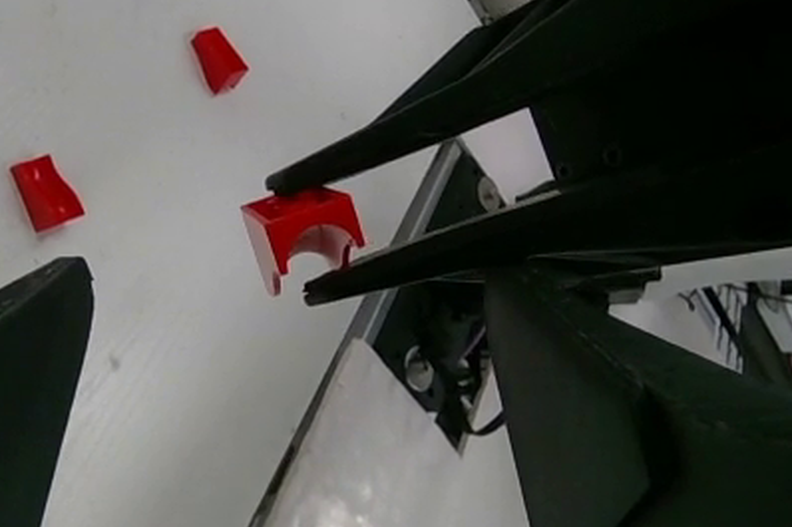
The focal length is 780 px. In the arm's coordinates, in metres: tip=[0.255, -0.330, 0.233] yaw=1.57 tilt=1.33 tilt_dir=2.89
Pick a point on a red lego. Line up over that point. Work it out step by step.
Red lego: at (52, 201)
Spot straight below the gripper: (281, 272)
Offset right in the image ≈ 0.048 m (as if seen from straight overhead; perspective puts the point's pixel left of the landing spot)
Offset up in the image ≈ 0.075 m
Image right, in the arm's axes = (cos(yaw), sin(yaw)) = (cos(1.57), sin(1.57)) = (0.001, 1.000)
Image up, in the arm's axes = (-sin(yaw), cos(yaw)) = (-1.000, 0.001)
Move = offset right · image right + offset up · image up = 0.048 · (0.001, 1.000) + 0.075 · (-1.000, 0.001) = (-0.075, 0.048) m
Target = tip + move = (0.255, -0.330) + (-0.075, 0.048) = (0.180, -0.282) m
Length of the move = √((-0.075)² + 0.048²) = 0.089 m
Lined up to begin with (within 0.02 m)? 0.089 ≥ 0.02, so no
